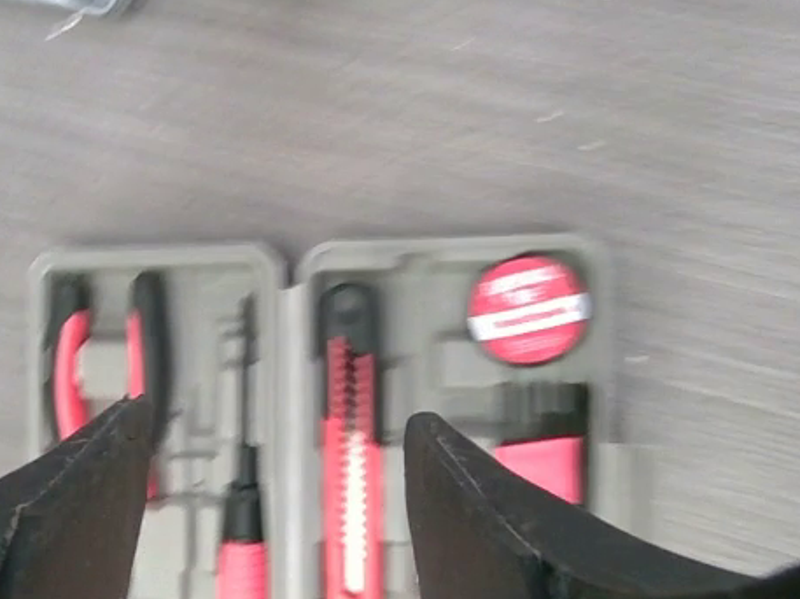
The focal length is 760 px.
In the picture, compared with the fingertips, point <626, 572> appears lower.
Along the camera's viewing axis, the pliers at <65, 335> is 14 inches out.
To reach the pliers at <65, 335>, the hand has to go left.
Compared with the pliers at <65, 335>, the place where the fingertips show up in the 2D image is lower.
